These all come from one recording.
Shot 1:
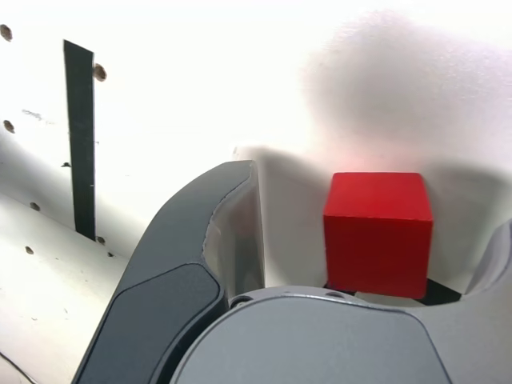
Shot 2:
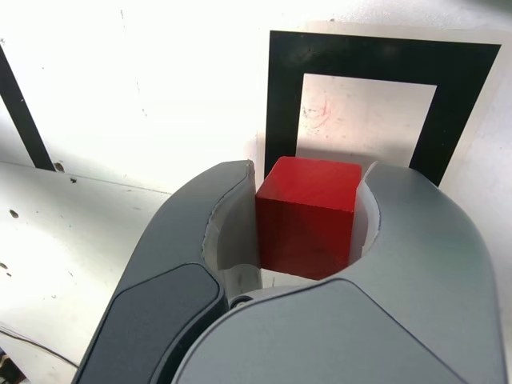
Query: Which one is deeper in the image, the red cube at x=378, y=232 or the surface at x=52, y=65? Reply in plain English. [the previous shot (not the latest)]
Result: The surface at x=52, y=65 sits farther back.
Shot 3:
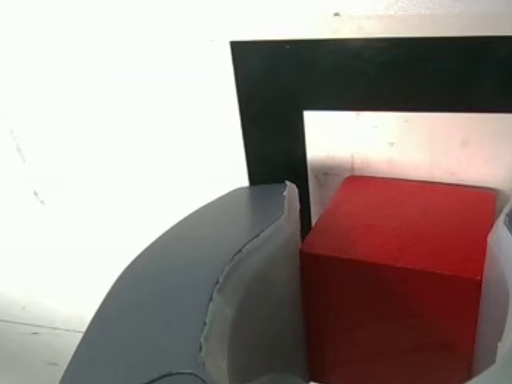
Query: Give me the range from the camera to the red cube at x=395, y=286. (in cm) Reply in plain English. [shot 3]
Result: It's 11.6 centimeters away.
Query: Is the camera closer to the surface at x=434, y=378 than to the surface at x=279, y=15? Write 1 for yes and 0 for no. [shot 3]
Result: 1
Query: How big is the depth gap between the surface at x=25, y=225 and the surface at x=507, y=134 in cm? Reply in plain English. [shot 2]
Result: 15.9 centimeters farther.
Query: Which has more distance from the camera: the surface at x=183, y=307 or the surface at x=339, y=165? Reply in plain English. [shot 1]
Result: The surface at x=339, y=165 is the farther one.
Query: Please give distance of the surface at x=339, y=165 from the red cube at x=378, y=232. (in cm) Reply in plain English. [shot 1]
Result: 4.8 centimeters or so.
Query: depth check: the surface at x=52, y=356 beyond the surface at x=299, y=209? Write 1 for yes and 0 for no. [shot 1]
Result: 1
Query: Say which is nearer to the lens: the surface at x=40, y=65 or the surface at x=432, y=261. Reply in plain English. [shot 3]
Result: The surface at x=432, y=261 is the nearer one.
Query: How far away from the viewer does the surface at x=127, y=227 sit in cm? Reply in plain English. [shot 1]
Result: I'd estimate 23.1 centimeters.
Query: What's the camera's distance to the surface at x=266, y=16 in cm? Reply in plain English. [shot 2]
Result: Estimated at 14.4 centimeters.
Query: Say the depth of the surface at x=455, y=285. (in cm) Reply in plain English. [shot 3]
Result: The surface at x=455, y=285 sits about 11.0 centimeters away.
